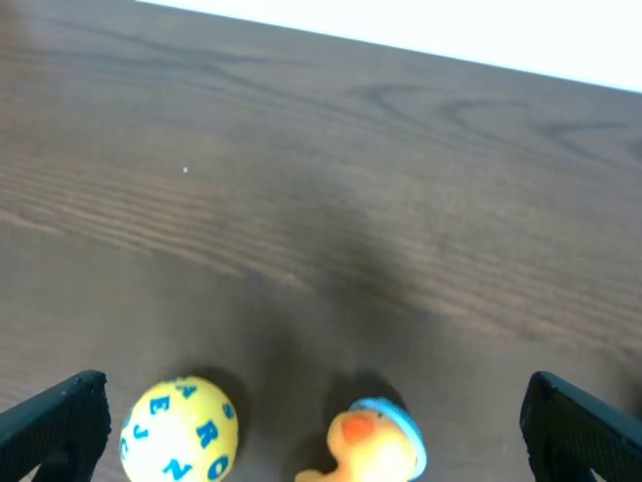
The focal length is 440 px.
What's the along-axis gap between the gripper tips and the yellow ball? 9.2 centimetres
From the jaws, how far left or right is the yellow ball? Left by 6.8 centimetres
wrist cam: the yellow ball above or below the jaws' center line, how far Down by 11.7 centimetres
